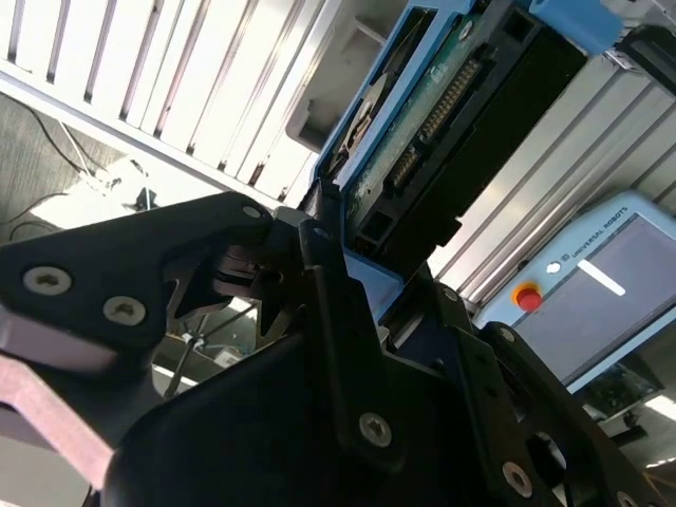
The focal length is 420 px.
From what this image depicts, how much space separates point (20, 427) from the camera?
7.1 cm

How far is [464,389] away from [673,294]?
0.629m

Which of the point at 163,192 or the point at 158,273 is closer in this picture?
the point at 158,273

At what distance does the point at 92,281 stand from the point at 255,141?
43.9 centimetres

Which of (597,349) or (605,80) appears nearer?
(605,80)

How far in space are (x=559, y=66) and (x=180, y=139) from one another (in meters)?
0.456

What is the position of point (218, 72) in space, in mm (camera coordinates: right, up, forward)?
(-126, 192, 445)

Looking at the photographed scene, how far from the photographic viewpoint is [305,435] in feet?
0.219

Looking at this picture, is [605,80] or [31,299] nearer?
[31,299]

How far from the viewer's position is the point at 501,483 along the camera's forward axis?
0.068 m

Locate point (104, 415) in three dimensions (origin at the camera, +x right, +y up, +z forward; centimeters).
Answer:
(-3.4, -2.4, 6.1)

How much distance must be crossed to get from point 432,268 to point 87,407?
0.537 meters

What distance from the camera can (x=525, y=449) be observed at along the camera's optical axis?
0.255 ft

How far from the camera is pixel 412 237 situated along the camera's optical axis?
0.130 meters

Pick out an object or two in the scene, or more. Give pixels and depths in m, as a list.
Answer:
- disk (444, 115): 0.116 m

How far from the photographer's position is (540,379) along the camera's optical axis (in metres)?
0.106

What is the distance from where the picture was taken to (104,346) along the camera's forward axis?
62 mm

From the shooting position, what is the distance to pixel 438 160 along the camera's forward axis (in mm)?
118
